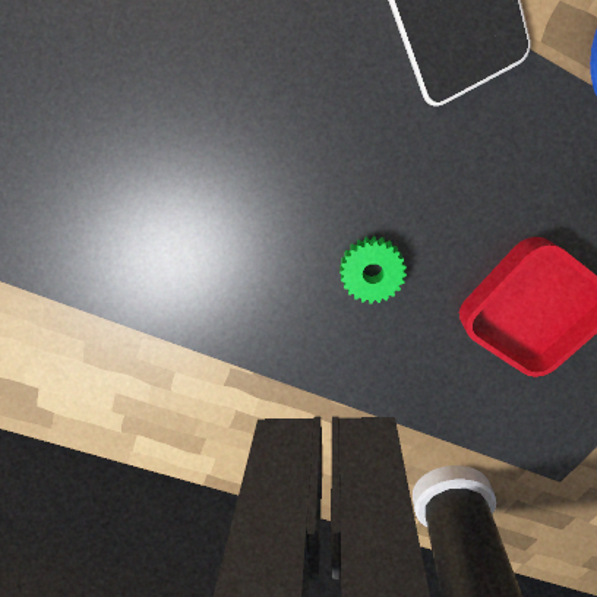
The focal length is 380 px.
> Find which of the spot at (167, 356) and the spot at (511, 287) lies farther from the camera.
The spot at (167, 356)
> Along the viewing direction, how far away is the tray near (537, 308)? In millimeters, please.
Around 312 mm
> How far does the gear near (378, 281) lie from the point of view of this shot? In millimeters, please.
Around 306 mm
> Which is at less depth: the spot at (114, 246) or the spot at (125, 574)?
The spot at (114, 246)
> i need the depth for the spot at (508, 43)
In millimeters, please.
Around 232 mm
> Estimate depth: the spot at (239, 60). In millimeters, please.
Around 264 mm
